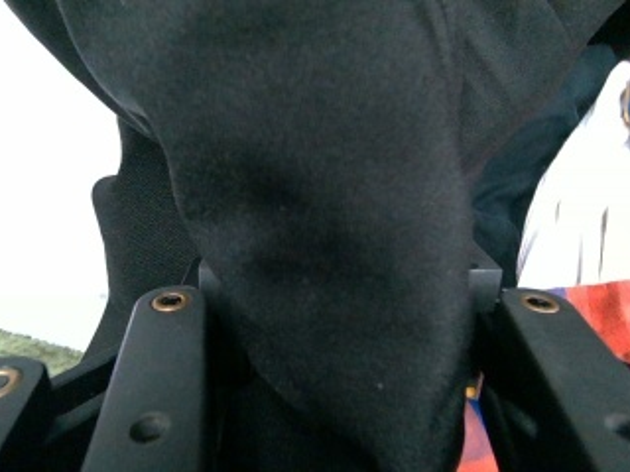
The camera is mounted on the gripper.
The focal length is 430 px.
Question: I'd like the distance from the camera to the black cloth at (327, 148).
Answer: Roughly 2.5 inches.

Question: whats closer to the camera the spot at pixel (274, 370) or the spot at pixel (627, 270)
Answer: The spot at pixel (274, 370).

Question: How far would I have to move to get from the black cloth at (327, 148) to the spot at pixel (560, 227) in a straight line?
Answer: Roughly 12.6 inches.

